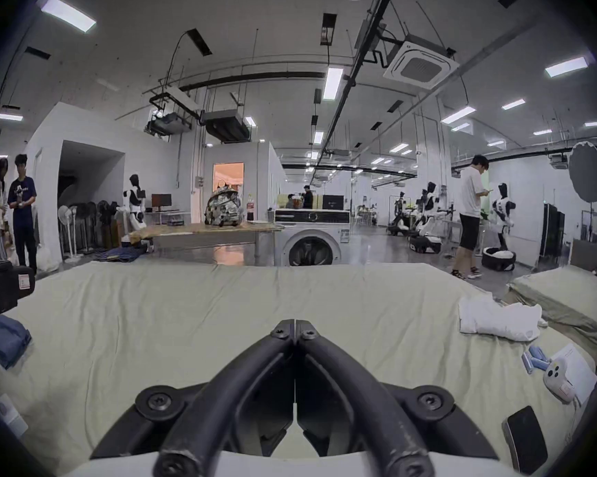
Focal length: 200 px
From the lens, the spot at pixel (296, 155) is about 8.29 m away.
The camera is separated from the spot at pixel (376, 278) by 0.80 m.
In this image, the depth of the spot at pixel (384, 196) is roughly 7.24 m.
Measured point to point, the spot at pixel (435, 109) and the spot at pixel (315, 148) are 5.31 m apart.
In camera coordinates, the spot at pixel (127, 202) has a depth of 2.71 m.
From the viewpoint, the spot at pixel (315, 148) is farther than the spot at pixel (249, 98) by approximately 2.04 m.
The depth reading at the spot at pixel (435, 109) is 4.87 m.
